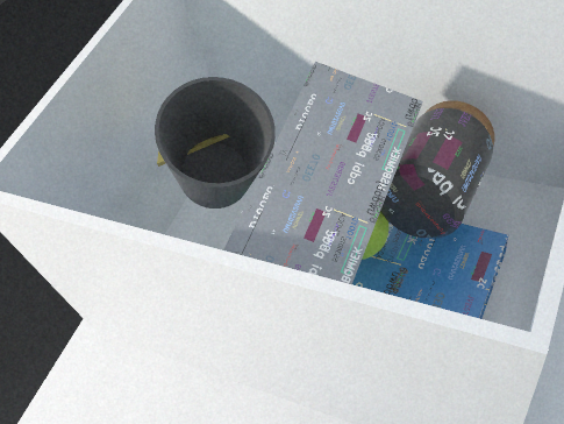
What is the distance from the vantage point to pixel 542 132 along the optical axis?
1.880 ft

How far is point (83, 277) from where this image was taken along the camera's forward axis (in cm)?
49.8

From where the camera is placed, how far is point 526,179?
0.627 m

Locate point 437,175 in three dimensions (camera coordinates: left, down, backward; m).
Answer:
(-0.122, -0.028, -0.492)

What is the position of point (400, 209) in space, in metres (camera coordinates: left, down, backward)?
(-0.100, -0.002, -0.526)

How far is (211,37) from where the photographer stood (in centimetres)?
65.7

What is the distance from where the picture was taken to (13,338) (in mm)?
1598

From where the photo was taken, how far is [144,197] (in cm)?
63.7

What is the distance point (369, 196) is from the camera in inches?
17.79

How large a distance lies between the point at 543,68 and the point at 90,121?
0.382 metres

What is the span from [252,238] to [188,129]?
135mm

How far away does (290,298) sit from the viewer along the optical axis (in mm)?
367

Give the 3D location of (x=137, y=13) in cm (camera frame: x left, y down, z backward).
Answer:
(12.9, -17.6, -57.6)

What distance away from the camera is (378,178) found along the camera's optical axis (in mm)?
459
